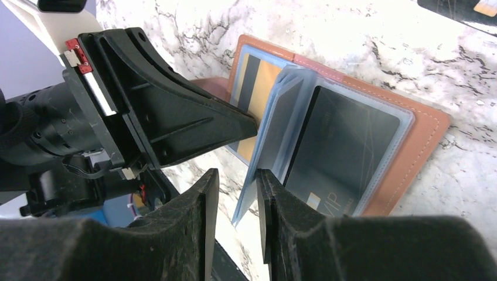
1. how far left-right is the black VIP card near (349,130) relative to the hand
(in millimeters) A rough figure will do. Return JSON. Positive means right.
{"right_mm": 68}
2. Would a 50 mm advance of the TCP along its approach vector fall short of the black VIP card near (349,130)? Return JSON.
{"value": false}
